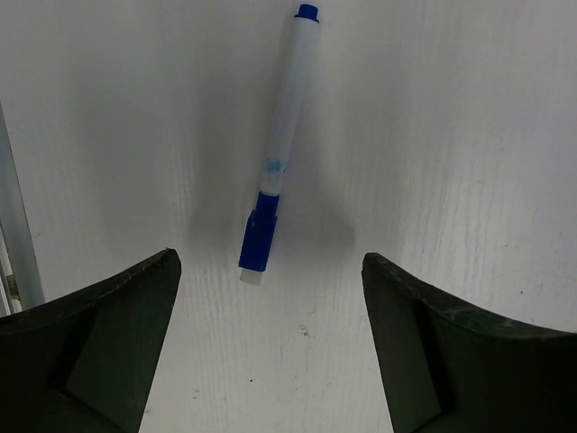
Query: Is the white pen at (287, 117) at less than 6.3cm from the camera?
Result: no
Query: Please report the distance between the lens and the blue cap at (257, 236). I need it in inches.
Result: The blue cap at (257, 236) sits about 6in away.
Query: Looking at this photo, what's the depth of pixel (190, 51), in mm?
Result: Approximately 141mm.
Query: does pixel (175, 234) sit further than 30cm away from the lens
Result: no
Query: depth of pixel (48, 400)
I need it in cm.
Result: Its depth is about 7cm.
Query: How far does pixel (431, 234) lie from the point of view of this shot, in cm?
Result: 16cm, roughly.
